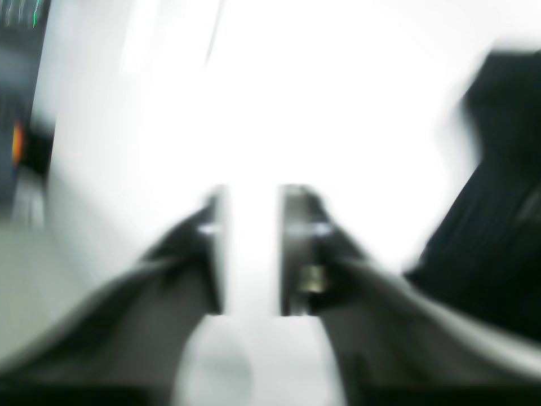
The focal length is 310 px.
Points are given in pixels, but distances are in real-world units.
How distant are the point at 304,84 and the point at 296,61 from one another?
0.024 meters

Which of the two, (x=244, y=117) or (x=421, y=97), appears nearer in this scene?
(x=421, y=97)

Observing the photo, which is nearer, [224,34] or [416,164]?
[416,164]

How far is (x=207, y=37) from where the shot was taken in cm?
36.9

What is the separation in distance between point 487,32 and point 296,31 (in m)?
0.155

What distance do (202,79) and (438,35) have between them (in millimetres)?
262

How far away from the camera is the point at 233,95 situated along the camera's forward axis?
13.63 inches

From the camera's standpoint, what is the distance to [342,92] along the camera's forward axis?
0.258 m

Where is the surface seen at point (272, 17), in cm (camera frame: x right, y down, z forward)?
(0.2, -18.5, 30.7)

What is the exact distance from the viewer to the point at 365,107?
24.5cm

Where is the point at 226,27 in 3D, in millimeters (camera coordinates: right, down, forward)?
(-51, -201, 351)

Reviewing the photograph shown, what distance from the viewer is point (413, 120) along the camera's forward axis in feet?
0.728

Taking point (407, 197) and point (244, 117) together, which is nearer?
point (407, 197)

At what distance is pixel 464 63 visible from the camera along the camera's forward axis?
201mm

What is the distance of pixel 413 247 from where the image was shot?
0.738 ft

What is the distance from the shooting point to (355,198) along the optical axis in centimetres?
25.3

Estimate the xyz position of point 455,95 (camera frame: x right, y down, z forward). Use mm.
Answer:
(121, -71, 205)

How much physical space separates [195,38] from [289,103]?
0.181 meters

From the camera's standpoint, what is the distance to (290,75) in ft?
0.964

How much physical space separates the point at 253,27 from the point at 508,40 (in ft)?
0.749
